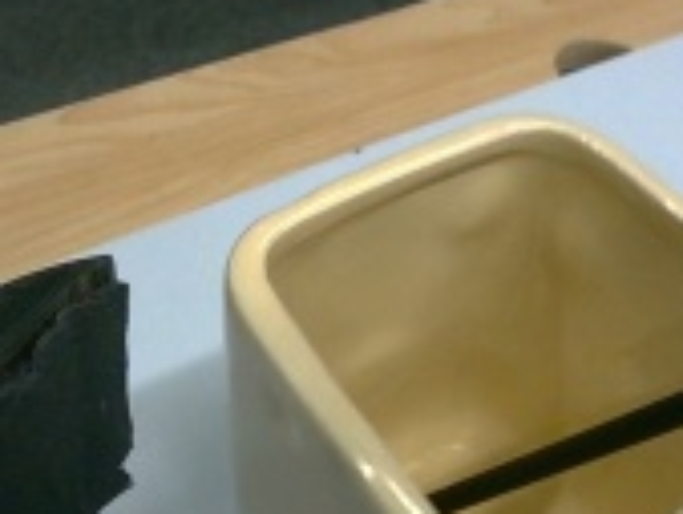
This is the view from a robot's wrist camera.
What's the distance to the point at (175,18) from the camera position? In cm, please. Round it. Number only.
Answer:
148
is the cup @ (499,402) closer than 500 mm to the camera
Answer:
yes
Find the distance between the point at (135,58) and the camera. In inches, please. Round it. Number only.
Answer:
55
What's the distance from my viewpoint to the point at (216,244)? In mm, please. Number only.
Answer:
297
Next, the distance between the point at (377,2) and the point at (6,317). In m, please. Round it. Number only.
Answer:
1.53
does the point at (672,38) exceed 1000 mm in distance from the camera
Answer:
no
